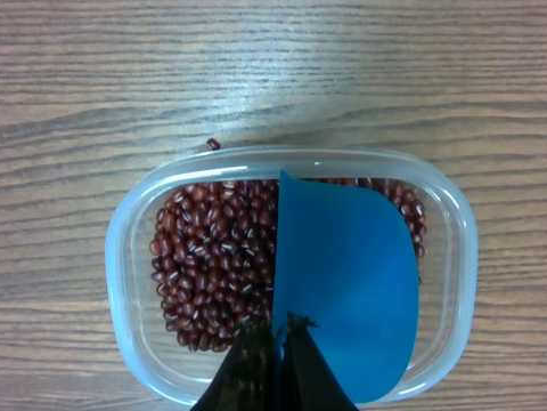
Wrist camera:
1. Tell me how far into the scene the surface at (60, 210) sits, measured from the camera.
Its depth is about 226 millimetres.
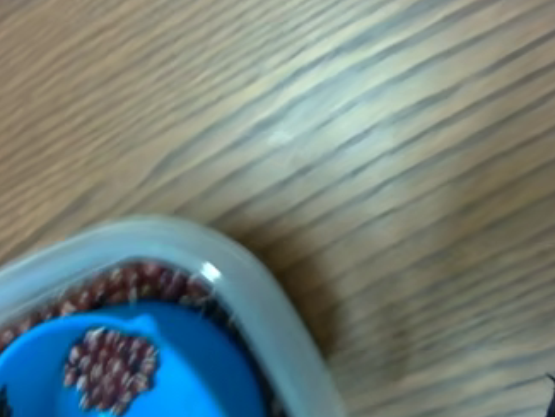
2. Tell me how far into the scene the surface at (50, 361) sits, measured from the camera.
Its depth is about 188 millimetres.
